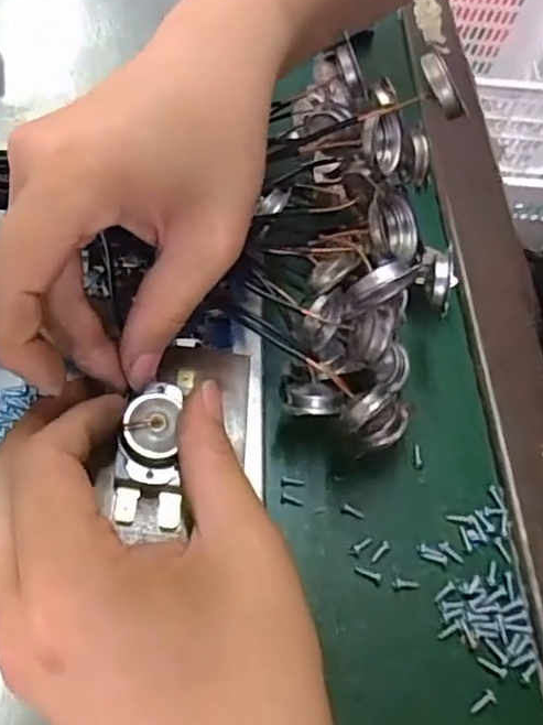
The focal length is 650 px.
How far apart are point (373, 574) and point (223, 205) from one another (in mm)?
160

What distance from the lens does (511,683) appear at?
27.4 centimetres

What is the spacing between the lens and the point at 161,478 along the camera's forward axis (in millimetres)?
227

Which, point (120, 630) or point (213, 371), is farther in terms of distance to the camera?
point (213, 371)

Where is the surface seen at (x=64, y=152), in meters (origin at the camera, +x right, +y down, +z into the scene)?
(-0.057, -0.058, 0.165)

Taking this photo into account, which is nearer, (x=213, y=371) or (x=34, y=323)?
(x=34, y=323)

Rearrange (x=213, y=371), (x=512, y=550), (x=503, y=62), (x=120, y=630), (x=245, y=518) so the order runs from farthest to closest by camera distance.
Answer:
(x=503, y=62)
(x=512, y=550)
(x=213, y=371)
(x=245, y=518)
(x=120, y=630)

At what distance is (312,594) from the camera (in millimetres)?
274

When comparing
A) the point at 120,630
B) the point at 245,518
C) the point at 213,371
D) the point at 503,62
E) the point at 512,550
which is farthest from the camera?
the point at 503,62

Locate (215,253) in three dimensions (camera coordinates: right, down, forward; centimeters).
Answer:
(-2.0, -3.7, 21.5)

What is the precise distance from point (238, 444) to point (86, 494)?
0.08m

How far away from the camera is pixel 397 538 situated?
29.0cm

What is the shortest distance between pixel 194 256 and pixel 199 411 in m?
0.05

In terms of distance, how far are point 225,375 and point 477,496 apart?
0.397ft

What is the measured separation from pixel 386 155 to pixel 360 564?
0.16 meters

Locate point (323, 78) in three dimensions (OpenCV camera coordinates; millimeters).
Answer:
(26, -147, 324)

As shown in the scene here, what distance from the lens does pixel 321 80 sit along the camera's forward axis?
32.5 cm

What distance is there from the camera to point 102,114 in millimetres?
174

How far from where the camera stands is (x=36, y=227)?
16.5cm

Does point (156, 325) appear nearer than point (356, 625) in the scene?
Yes

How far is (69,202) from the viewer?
16.7 cm

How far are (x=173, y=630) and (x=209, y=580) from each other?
1.8 centimetres

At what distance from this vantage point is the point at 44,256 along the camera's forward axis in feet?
0.55
